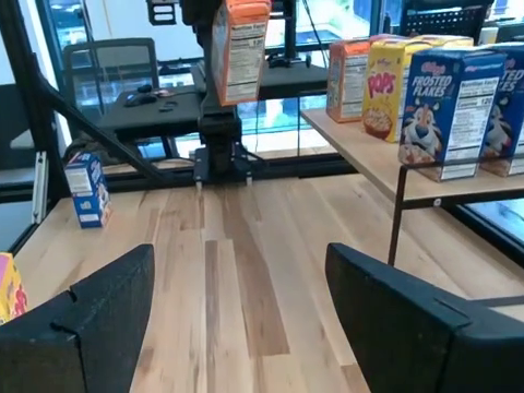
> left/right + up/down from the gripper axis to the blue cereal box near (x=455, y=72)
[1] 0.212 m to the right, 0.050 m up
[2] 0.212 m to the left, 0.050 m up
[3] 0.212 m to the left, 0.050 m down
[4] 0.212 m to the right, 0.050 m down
[1] 0.212 m to the right, 0.050 m up
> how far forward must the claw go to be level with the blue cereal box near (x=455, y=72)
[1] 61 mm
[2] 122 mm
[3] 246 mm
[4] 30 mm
[3] 246 mm
